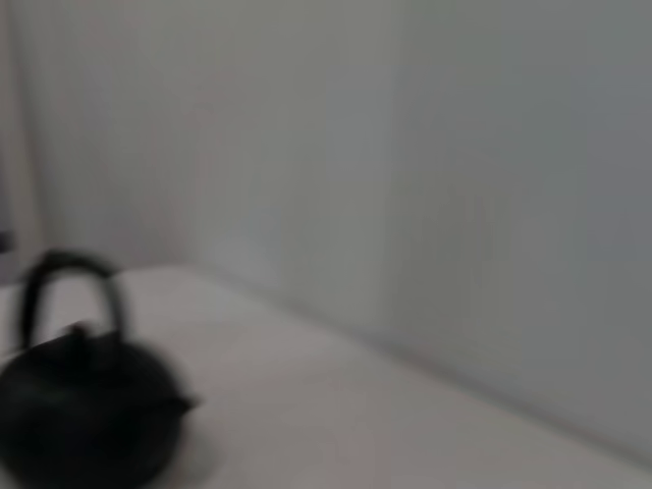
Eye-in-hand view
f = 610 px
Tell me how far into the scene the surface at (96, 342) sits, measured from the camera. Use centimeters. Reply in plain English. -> Around 39.2 centimeters.
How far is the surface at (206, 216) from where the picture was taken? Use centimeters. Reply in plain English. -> The camera is 84.0 centimeters from the surface at (206, 216).
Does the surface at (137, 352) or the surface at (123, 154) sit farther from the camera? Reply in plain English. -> The surface at (123, 154) is further away.
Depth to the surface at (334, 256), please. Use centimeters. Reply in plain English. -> About 66.9 centimeters from the camera.
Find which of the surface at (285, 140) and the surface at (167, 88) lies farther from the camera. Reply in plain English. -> The surface at (167, 88) is further.
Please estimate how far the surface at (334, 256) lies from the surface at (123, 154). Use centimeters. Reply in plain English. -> That's roughly 46.7 centimeters.
